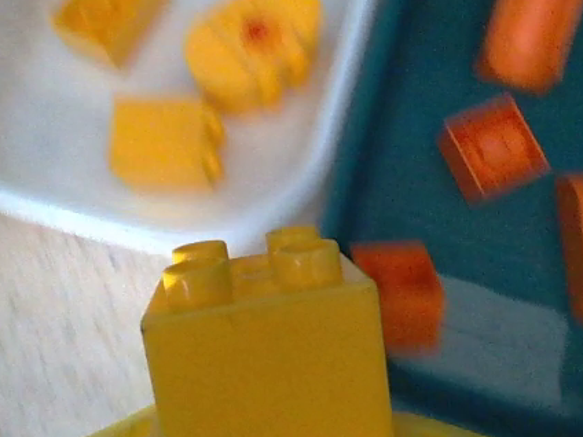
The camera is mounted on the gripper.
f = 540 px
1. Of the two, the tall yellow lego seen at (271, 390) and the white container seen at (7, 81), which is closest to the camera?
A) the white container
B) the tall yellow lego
B
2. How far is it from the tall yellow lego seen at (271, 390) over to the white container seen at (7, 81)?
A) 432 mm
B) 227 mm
B
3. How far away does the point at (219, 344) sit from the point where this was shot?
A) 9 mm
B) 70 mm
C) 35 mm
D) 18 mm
B
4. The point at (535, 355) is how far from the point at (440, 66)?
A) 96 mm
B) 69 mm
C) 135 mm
C
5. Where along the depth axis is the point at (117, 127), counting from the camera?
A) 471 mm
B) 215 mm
B
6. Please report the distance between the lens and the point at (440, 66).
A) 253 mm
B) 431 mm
A
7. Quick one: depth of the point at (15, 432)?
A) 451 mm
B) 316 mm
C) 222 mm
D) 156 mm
C
